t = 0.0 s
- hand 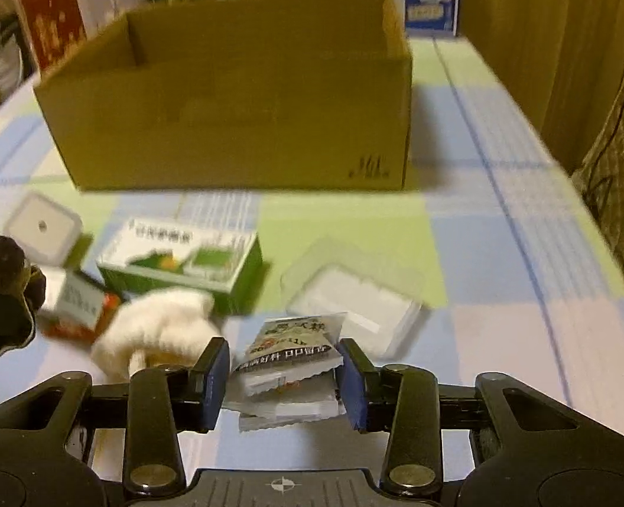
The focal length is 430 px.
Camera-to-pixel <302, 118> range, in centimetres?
about 34.1 centimeters
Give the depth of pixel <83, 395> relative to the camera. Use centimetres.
about 7.9 centimeters
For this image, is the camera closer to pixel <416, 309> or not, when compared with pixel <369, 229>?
yep
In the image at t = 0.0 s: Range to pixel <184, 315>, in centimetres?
about 25.6 centimeters
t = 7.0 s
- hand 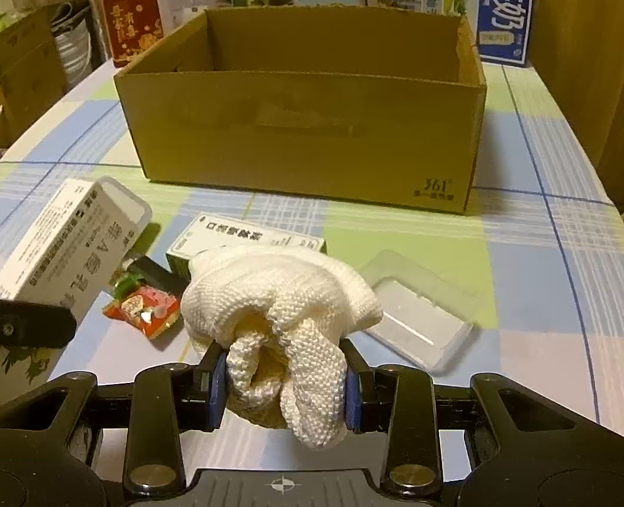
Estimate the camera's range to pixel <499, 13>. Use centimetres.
about 58.7 centimeters
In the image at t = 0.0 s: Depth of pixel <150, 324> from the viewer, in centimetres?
about 23.3 centimeters
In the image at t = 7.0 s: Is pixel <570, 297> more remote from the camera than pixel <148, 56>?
nope
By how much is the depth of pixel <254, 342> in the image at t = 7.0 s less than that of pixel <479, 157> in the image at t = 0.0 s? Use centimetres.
31.4 centimeters
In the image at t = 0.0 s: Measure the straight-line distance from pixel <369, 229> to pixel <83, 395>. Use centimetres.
about 30.4 centimeters
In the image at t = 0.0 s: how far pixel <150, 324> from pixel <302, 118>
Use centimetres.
about 20.1 centimeters
